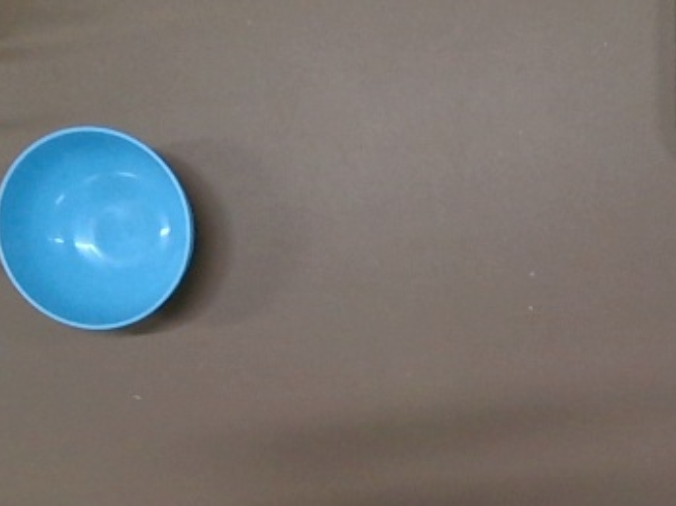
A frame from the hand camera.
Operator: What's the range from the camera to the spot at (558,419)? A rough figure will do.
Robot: 0.53m.
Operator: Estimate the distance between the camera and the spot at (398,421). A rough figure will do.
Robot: 0.55m.
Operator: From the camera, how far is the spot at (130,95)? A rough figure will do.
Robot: 0.57m.
